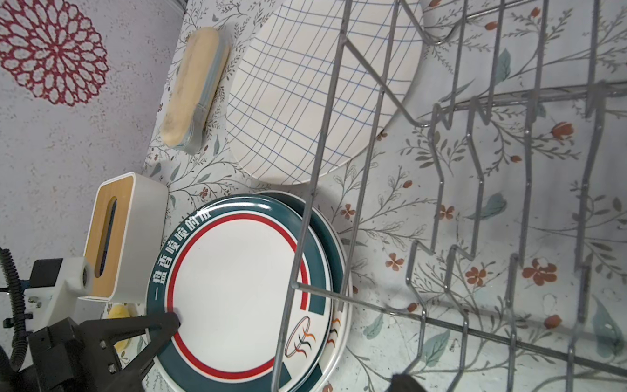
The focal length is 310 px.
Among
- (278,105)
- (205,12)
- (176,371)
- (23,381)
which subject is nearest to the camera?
(23,381)

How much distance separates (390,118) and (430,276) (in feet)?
0.460

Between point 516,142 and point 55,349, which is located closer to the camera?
point 55,349

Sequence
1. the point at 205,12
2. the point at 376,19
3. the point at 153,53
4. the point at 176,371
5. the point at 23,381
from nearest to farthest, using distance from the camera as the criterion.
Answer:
the point at 23,381 < the point at 176,371 < the point at 376,19 < the point at 205,12 < the point at 153,53

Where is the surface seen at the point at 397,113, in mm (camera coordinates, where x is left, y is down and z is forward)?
(-75, -72, 313)

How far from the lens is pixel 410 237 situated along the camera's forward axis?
27.5 centimetres

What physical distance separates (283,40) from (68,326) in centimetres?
38.5

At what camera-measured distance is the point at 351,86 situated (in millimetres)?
344

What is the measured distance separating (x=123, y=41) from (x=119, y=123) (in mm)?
151

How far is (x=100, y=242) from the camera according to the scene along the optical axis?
436mm

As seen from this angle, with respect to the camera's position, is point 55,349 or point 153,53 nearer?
point 55,349

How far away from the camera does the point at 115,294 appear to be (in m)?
0.383

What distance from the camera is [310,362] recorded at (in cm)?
24.4

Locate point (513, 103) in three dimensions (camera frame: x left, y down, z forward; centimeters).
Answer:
(-14.5, -6.3, 26.2)

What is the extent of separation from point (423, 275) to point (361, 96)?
6.87 inches

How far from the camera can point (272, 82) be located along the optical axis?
41.1 centimetres

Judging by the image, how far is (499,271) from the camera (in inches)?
9.40

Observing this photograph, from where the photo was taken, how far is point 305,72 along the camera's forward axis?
38.5 cm

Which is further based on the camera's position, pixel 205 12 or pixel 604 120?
pixel 205 12

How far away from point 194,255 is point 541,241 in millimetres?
287

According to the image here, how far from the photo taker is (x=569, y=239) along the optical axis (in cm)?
22.7

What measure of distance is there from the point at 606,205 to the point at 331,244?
0.574ft

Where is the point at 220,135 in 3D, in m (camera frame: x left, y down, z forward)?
(0.137, -0.082, 0.444)
